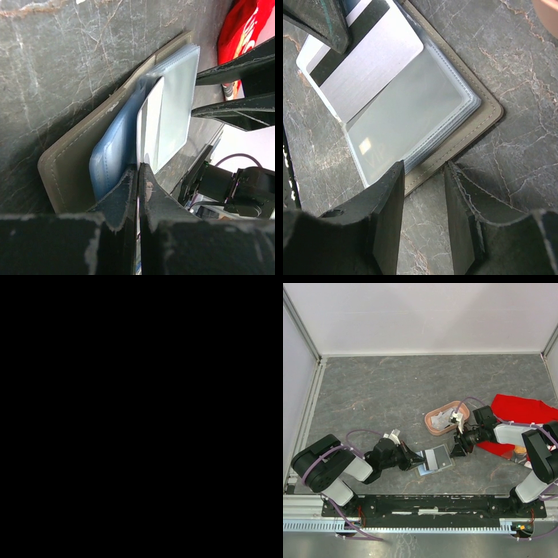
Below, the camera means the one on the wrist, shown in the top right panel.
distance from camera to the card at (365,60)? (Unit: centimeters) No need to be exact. 17 cm or so.
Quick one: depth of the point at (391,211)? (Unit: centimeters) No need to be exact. Maybe 10 cm.
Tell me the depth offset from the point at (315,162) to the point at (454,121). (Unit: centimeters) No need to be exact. Approximately -8 cm.
